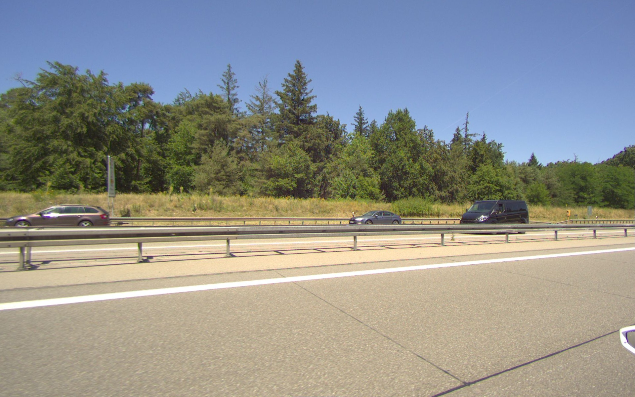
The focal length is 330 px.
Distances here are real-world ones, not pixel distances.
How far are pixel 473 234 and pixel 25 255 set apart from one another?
663 inches

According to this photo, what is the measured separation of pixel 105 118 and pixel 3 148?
1265cm

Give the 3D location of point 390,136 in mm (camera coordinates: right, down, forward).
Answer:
(12843, -11168, 59024)

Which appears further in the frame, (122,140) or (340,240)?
(122,140)

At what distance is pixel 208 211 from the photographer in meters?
28.1

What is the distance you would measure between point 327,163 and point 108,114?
33988 mm

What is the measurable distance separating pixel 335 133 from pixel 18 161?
2017 inches

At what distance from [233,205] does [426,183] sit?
128 feet

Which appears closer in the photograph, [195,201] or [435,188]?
[195,201]

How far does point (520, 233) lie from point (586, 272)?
11466 millimetres

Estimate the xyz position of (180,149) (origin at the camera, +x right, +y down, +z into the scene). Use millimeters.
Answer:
(-18861, -6714, 44011)

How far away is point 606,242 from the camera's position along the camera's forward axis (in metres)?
13.8

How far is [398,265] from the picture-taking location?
7.45 meters

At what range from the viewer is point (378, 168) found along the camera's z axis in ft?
184

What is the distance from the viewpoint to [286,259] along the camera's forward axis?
7.82 m

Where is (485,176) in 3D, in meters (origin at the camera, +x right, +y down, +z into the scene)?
(33.70, -4.76, 66.19)

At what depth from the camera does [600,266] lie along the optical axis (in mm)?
8073

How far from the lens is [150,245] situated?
9.72 m

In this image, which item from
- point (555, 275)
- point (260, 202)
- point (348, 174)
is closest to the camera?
point (555, 275)

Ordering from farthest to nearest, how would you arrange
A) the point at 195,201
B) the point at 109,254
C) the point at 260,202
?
the point at 260,202, the point at 195,201, the point at 109,254

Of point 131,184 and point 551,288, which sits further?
point 131,184

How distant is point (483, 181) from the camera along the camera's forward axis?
65895mm

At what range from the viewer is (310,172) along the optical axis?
144 ft
